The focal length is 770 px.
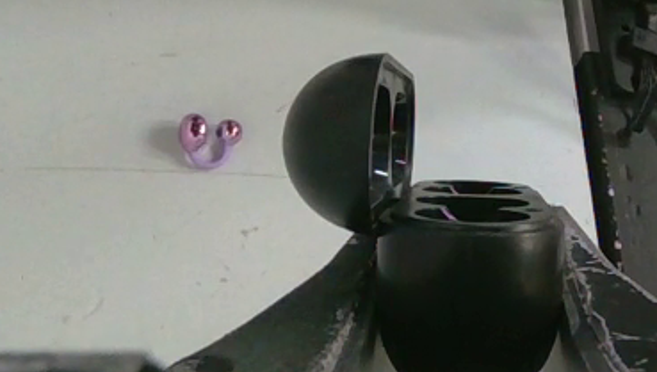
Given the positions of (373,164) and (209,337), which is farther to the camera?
(209,337)

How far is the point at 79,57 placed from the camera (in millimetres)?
407

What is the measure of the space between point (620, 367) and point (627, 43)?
0.425 metres

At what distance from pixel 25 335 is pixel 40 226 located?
0.048 m

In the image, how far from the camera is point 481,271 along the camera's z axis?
0.298ft

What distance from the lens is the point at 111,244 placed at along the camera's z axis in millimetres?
368

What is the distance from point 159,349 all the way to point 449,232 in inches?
10.97

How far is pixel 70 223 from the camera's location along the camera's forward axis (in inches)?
14.56

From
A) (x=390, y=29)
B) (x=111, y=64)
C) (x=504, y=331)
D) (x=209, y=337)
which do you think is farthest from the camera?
(x=390, y=29)

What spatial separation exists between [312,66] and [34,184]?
0.476 ft

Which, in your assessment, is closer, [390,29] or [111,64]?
[111,64]

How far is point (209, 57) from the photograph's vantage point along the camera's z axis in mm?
418

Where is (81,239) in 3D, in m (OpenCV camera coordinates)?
(-0.105, 0.023, 0.367)

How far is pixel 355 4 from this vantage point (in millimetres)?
449

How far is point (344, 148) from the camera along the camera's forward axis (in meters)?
0.104

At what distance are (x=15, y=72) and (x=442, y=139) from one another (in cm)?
21.2

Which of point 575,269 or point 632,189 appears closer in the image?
point 575,269

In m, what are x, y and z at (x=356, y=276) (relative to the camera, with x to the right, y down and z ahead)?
(0.004, 0.012, 0.108)

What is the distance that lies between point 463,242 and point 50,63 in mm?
352

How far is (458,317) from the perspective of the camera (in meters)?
0.092

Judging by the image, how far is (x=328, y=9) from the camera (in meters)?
0.445

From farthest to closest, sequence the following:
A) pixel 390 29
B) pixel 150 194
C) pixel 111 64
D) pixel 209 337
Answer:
1. pixel 390 29
2. pixel 111 64
3. pixel 150 194
4. pixel 209 337

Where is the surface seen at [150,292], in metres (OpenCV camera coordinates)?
(-0.075, 0.046, 0.361)
